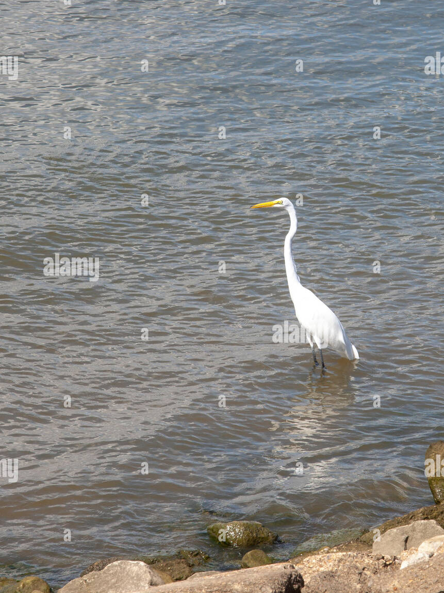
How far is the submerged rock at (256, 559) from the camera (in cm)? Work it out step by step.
Edge pixels: (241, 564), (270, 559)
Actual size ~ 23.2 cm
Size in the image = sqrt((270 - 241)**2 + (564 - 559)**2) = 29 px
Focal length ~ 770 px
Depth = focal length * actual size / size in the image = 770 * 23.2 / 29 = 616.0 cm
